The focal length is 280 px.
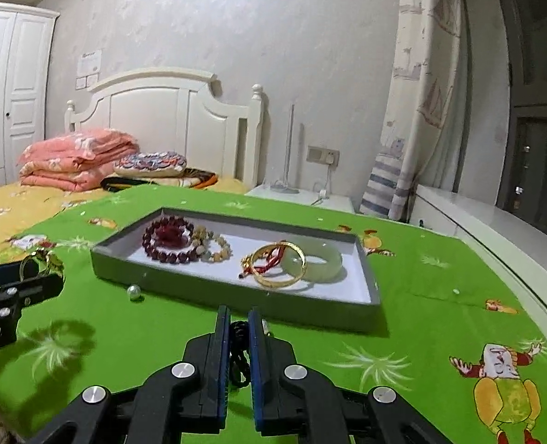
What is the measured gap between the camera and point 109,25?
4.770ft

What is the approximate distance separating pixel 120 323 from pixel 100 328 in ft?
0.061

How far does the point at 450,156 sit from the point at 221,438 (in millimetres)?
1110

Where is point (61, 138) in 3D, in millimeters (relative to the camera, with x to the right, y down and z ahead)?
(-1202, -521, 1261)

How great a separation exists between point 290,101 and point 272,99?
0.098 metres

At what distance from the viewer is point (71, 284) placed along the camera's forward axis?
0.235m

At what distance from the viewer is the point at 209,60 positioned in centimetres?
144.1

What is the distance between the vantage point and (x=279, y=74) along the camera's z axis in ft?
4.599

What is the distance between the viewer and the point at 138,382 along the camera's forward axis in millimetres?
150

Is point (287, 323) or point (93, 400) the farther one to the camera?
point (287, 323)

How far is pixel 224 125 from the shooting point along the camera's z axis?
1506 millimetres

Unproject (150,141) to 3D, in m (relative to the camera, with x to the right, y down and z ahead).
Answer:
(-0.750, -0.522, 1.616)

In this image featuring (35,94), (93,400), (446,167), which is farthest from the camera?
(35,94)

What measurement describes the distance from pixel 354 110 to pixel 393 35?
520mm

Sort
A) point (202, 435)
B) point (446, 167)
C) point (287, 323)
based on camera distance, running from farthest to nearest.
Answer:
point (446, 167)
point (287, 323)
point (202, 435)

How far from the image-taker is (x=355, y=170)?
4.849 feet

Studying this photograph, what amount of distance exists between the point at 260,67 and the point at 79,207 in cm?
129.3

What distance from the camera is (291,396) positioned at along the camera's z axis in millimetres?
69

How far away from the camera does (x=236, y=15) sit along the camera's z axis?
132.8cm

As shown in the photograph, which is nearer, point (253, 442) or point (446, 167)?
point (253, 442)

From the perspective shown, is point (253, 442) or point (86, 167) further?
point (86, 167)

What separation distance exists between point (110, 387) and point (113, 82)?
1.986 metres

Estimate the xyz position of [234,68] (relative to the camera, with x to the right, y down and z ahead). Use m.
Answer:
(-0.195, -0.872, 1.435)
